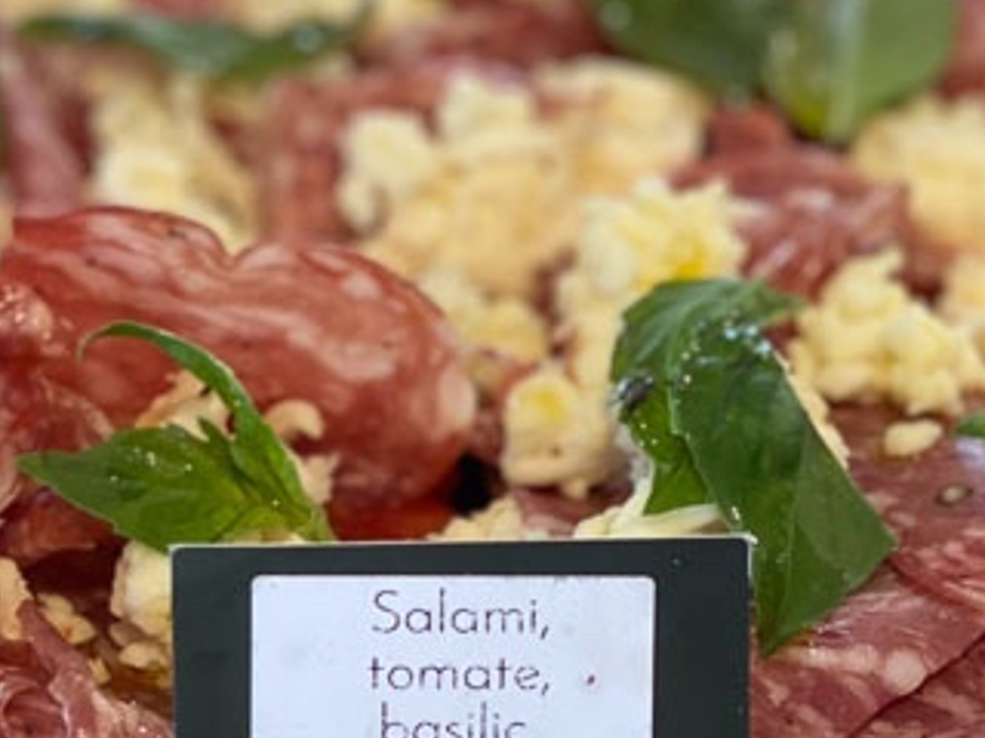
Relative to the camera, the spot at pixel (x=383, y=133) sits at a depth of 0.631 m.
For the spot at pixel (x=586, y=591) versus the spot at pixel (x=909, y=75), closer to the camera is the spot at pixel (x=586, y=591).
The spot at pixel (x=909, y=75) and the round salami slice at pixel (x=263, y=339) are 0.190 m apart.
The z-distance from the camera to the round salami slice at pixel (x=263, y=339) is 0.530 m.
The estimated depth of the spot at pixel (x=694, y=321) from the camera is 0.513 m.
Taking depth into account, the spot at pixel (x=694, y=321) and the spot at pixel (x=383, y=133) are 0.137 m apart.
